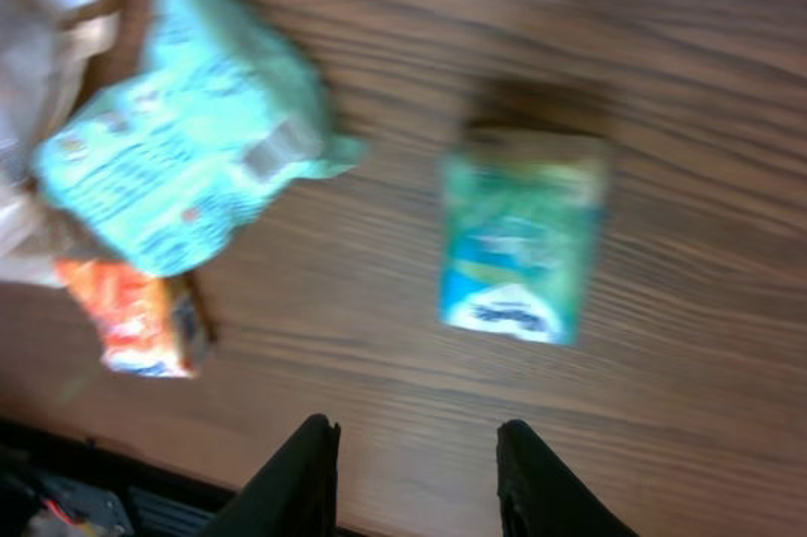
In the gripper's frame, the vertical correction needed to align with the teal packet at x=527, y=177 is 33 millimetres up.
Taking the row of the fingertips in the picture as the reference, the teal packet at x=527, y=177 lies above it.
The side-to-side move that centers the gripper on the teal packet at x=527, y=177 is 29 millimetres right.
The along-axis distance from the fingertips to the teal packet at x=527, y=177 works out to 74 millimetres.
